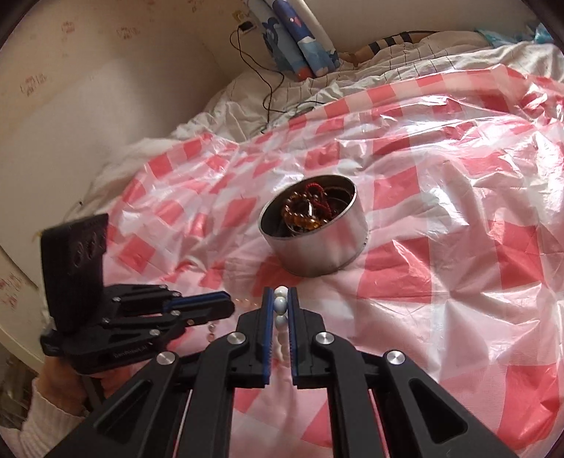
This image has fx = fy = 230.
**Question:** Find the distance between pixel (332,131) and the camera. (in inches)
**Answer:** 15.0 in

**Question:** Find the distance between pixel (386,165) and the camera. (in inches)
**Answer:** 10.1 in

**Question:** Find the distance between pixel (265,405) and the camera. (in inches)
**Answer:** 5.0 in

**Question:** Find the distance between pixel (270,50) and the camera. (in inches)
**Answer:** 32.4 in

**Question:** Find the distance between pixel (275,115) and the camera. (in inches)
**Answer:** 28.3 in

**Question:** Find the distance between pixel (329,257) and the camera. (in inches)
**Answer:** 7.3 in

